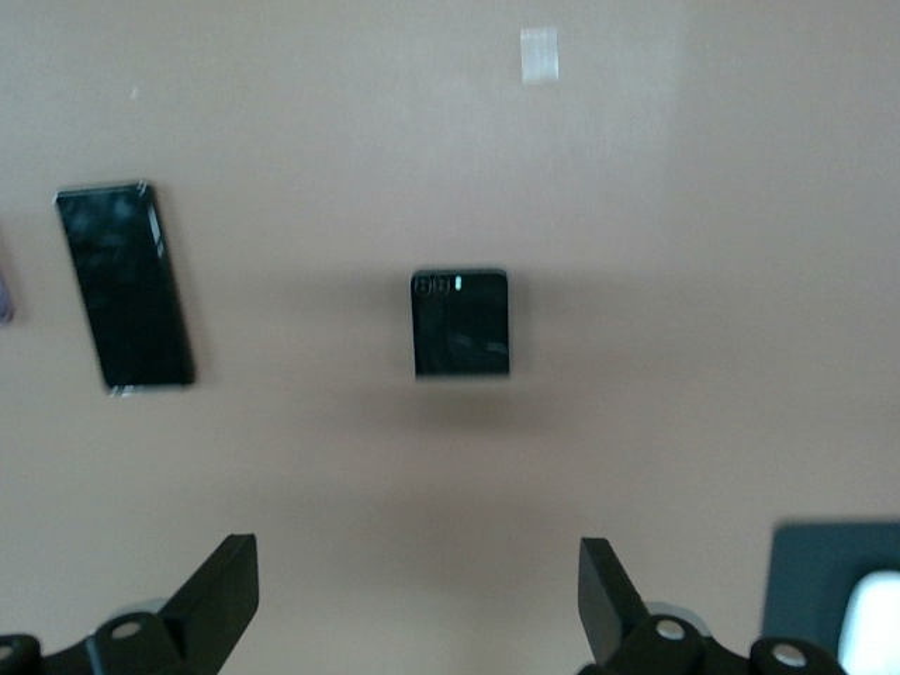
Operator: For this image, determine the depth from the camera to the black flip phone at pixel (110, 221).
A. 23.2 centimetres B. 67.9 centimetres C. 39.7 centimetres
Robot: C
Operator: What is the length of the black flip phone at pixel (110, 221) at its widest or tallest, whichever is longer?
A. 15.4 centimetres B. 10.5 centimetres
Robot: A
